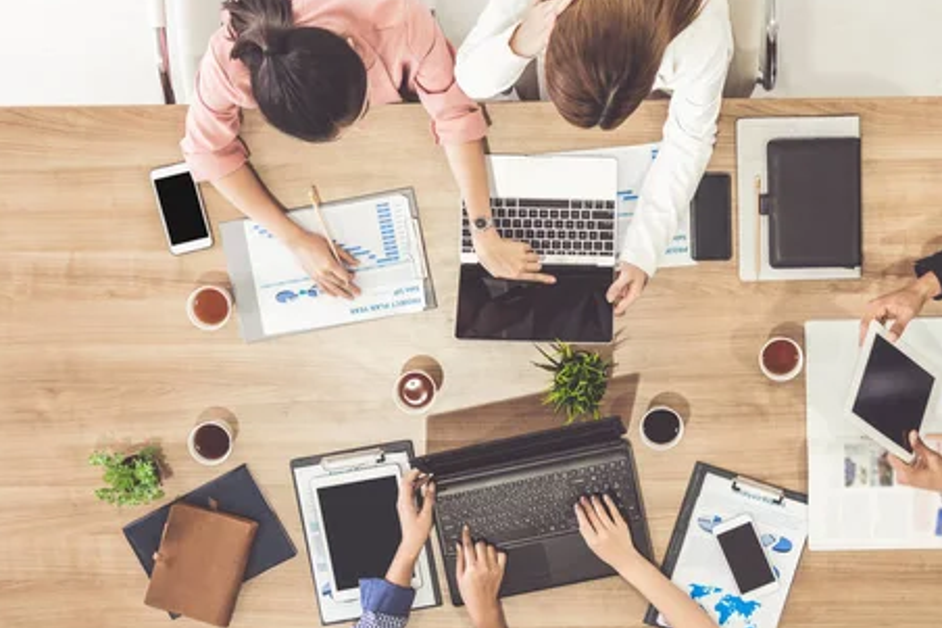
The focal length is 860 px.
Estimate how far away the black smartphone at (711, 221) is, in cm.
162.9
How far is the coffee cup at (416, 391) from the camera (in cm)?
165.5
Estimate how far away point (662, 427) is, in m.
1.64
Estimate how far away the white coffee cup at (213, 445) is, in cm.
167.1
